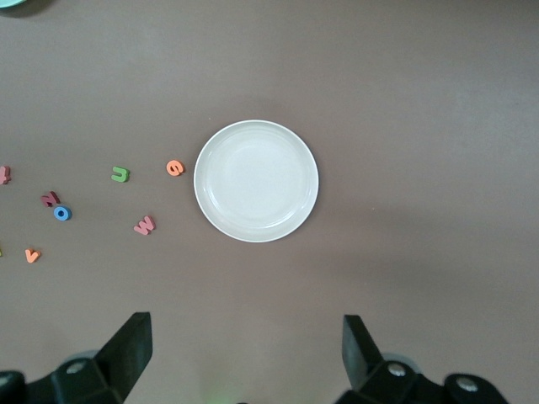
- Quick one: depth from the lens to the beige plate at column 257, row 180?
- about 21.2 inches
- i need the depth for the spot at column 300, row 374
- about 25.0 inches
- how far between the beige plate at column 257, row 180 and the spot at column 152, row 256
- about 9.4 inches
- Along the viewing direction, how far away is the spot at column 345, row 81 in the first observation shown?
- about 19.6 inches
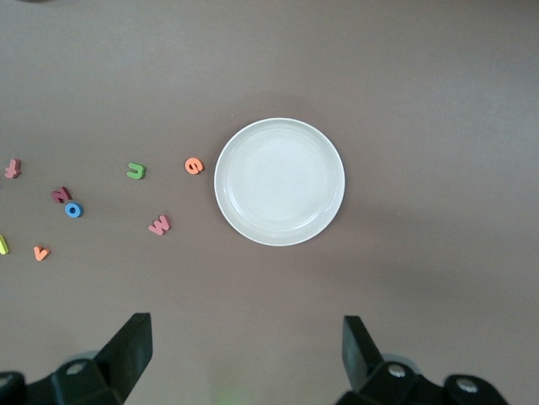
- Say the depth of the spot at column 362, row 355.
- about 4.5 inches
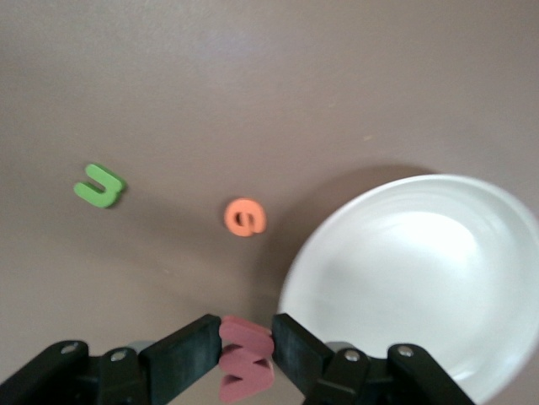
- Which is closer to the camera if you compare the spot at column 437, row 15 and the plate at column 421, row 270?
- the spot at column 437, row 15
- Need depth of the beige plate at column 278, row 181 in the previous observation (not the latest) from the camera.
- about 20.3 inches
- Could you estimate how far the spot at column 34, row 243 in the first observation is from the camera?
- about 23.2 inches
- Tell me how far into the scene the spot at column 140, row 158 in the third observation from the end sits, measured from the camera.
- about 21.3 inches
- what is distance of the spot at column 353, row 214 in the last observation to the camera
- about 8.5 inches
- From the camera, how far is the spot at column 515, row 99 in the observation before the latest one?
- about 18.7 inches
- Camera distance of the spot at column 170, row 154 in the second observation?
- about 20.4 inches
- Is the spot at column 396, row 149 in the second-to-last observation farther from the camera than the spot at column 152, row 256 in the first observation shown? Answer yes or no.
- no
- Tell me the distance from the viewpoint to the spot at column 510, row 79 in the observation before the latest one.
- about 18.4 inches
